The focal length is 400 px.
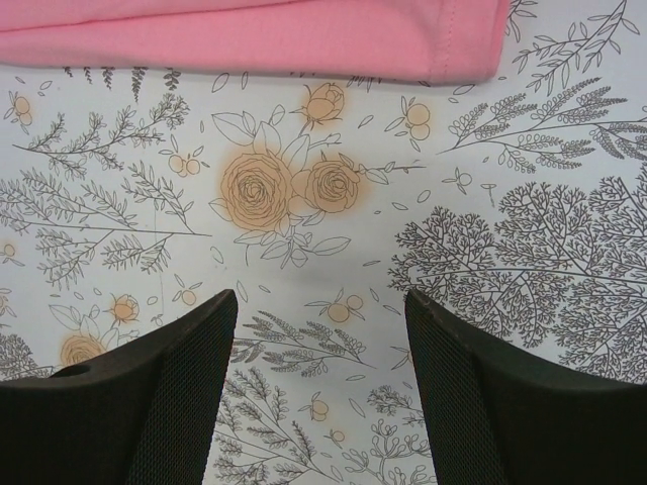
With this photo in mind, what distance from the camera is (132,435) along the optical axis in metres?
0.07

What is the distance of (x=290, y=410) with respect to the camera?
0.763 ft

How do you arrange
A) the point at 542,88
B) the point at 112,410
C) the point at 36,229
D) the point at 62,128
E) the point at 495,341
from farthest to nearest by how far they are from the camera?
the point at 36,229
the point at 62,128
the point at 542,88
the point at 495,341
the point at 112,410

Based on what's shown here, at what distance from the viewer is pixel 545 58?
165mm

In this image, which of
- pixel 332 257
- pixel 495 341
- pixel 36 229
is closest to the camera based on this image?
pixel 495 341

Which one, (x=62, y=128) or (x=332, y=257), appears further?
(x=62, y=128)

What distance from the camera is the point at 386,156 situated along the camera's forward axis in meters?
0.19

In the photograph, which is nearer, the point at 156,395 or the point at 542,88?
the point at 156,395

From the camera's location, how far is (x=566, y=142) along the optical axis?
0.17m

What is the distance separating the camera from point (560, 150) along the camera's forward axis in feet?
0.56

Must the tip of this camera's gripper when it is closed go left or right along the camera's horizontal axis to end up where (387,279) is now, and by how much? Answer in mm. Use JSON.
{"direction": "right", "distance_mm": 34}

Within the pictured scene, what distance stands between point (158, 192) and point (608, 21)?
8.86 inches

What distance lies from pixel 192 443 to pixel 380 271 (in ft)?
0.41

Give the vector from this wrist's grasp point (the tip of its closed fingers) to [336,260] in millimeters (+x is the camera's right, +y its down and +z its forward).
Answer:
(8, -12, 57)

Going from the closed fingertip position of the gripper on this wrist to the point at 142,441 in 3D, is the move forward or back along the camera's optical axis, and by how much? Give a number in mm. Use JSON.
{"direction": "back", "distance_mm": 76}

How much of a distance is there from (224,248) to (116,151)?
83mm

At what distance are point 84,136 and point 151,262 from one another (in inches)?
3.19

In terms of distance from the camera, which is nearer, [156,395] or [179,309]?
[156,395]

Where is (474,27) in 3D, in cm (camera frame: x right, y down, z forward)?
(6.0, -8.8, 15.7)

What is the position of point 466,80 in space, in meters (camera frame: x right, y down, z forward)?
(0.061, -0.071, 0.168)

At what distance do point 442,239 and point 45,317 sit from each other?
25.8 cm

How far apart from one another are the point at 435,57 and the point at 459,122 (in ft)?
0.10

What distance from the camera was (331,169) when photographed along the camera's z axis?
19.7 centimetres

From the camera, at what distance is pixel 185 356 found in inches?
3.76

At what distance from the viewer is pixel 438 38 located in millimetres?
163

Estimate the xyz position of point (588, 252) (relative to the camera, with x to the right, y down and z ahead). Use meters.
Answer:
(0.119, 0.002, 0.177)

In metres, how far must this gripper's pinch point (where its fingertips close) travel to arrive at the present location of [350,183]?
0.07
